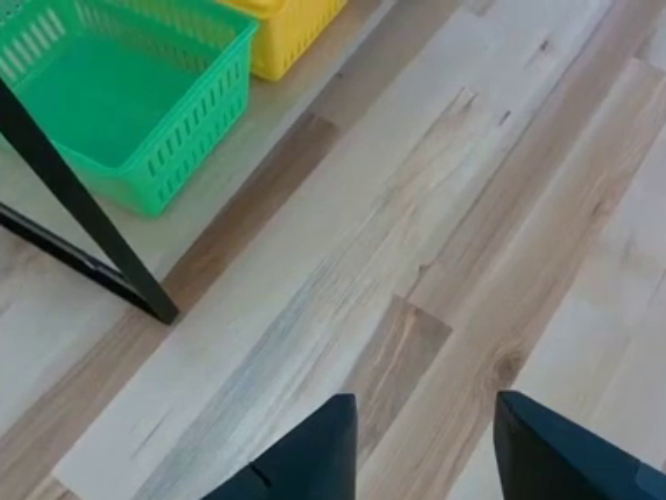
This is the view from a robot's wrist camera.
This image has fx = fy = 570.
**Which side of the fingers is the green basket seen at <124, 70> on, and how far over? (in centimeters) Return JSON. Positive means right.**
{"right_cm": -16.8}

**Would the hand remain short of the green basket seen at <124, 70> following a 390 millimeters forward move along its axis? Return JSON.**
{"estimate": false}

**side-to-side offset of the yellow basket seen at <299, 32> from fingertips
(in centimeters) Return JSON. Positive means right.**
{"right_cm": -5.3}

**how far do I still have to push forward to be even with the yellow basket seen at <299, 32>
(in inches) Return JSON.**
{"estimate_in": 10.5}

